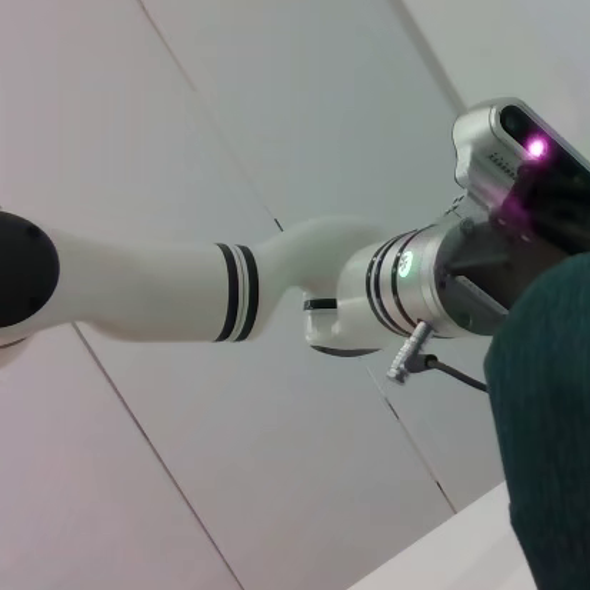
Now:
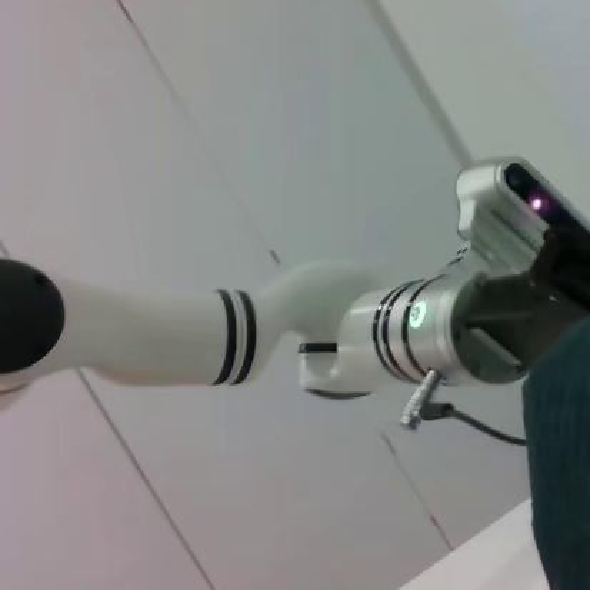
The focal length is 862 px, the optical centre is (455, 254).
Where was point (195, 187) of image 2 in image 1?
[195, 151]
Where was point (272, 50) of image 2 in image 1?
[272, 11]
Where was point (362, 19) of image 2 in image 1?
out of view
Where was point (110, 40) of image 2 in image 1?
[108, 1]
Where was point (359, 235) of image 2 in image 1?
[361, 199]
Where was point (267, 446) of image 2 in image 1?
[271, 410]
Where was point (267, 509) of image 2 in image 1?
[272, 472]
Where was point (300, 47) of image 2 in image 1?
[301, 8]
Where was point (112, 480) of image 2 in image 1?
[116, 444]
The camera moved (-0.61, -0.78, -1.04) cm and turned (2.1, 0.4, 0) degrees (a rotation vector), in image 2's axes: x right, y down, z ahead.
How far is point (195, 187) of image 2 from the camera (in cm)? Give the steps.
In image 1: (195, 151)
Lens distortion: small
With the camera's turn undone = (195, 151) rotated by (-2.1, -0.4, 0) degrees = (189, 183)
Parallax in x = 189 - 195 = -6 px, too small to triangulate
Estimated depth ~ 153.2 cm
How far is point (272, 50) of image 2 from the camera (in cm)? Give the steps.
In image 1: (272, 11)
Lens distortion: small
With the camera's turn undone = (272, 11) rotated by (-2.1, -0.4, 0) degrees = (267, 44)
Parallax in y = 44 - 50 = -6 px, too small to triangulate
Estimated depth ~ 155.2 cm
